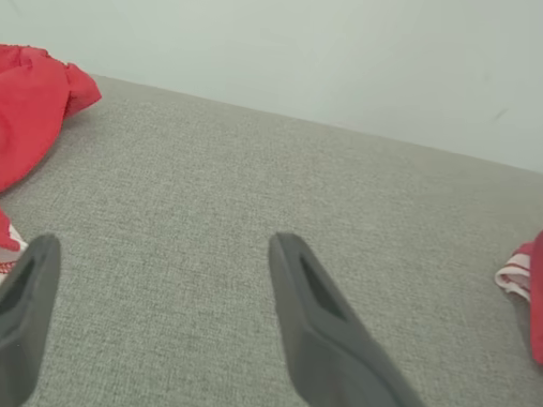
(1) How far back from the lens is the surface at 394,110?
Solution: 64.9 cm
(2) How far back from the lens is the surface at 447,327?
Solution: 26.3 cm
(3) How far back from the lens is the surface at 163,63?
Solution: 60.9 cm
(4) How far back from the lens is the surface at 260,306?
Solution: 24.0 cm
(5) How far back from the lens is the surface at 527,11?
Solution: 60.6 cm
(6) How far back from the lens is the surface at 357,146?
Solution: 43.6 cm
